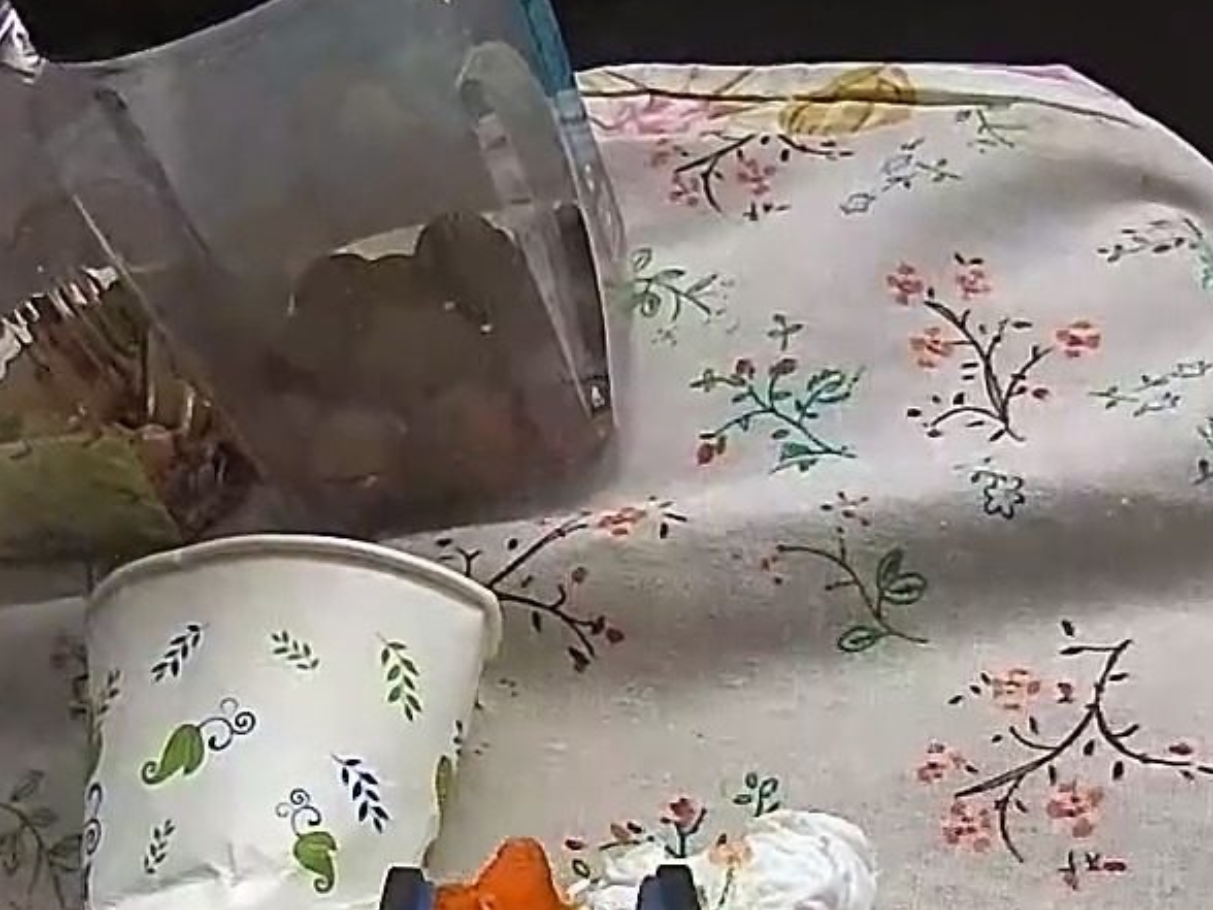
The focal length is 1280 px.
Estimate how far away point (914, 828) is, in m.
0.22
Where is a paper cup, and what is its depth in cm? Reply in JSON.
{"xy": [275, 690], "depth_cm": 21.4}
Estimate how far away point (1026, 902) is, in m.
0.21
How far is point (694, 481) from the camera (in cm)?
28.4
